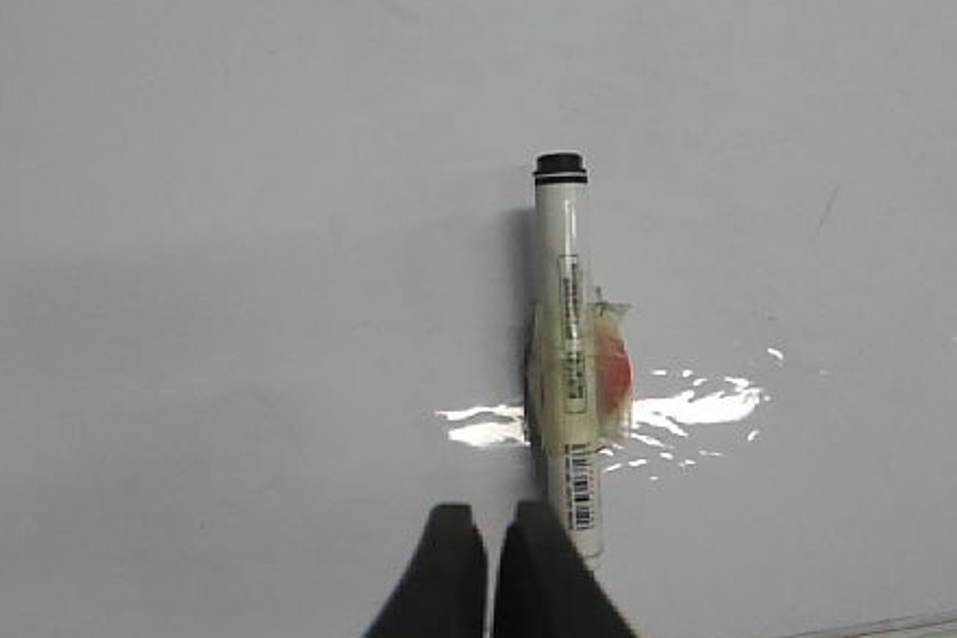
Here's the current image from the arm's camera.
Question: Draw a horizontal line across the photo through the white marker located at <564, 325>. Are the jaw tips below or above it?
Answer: Below.

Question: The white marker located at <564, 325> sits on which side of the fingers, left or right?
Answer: Right.

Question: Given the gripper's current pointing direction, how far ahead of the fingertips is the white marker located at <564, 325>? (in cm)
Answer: 17.1cm.

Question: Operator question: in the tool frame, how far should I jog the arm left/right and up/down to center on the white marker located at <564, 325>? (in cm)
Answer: 2.3cm right and 4.3cm down.

